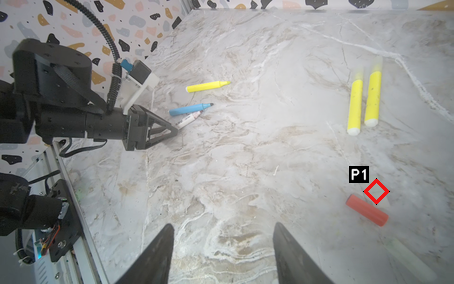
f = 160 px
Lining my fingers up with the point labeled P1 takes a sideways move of 19 centimeters to the right.
